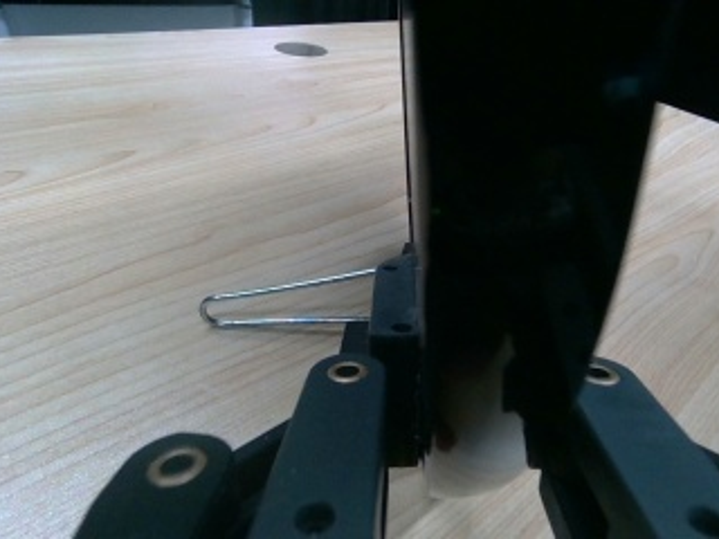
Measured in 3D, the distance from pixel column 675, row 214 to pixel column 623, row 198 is 28.5 cm.
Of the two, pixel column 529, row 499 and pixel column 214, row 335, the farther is pixel column 214, row 335.
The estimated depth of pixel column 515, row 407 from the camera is 6.4 cm.
